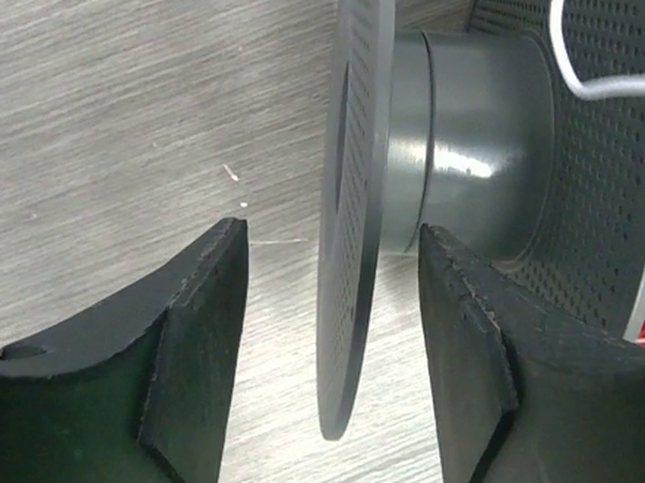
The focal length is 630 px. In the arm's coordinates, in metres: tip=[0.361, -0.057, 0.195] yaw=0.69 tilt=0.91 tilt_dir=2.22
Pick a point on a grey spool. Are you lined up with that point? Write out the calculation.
Grey spool: pixel (471, 150)
Where the gripper would land, going straight down: (315, 203)
Gap right in the image: about 0.043 m
Gap up in the image: about 0.021 m
Image right, in the arm's axes = (cos(yaw), sin(yaw)) = (cos(0.69), sin(0.69)) = (0.771, 0.637)
Image up, in the arm's axes = (-sin(yaw), cos(yaw)) = (-0.637, 0.771)
Move = gap right * image right + gap up * image up = 0.043 * (0.771, 0.637) + 0.021 * (-0.637, 0.771) = (0.020, 0.044) m
Goal = tip + move = (0.361, -0.057) + (0.020, 0.044) = (0.381, -0.013) m
Length of the move = sqrt(0.020^2 + 0.044^2) = 0.048 m
Lined up (within 0.02 m)? 0.048 >= 0.02, so no
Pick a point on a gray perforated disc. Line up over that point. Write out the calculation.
Gray perforated disc: pixel (588, 264)
Where the gripper would land, going straight down: (315, 203)
Gap right in the image: about 0.067 m
Gap up in the image: about -0.009 m
Image right, in the arm's axes = (cos(yaw), sin(yaw)) = (cos(0.69), sin(0.69)) = (0.771, 0.637)
Image up, in the arm's axes = (-sin(yaw), cos(yaw)) = (-0.637, 0.771)
Move = gap right * image right + gap up * image up = 0.067 * (0.771, 0.637) + (-0.009) * (-0.637, 0.771) = (0.057, 0.036) m
Goal = tip + move = (0.361, -0.057) + (0.057, 0.036) = (0.418, -0.021) m
Length of the move = sqrt(0.057^2 + 0.036^2) = 0.067 m
Lined up already (within 0.02 m)? 0.067 >= 0.02, so no
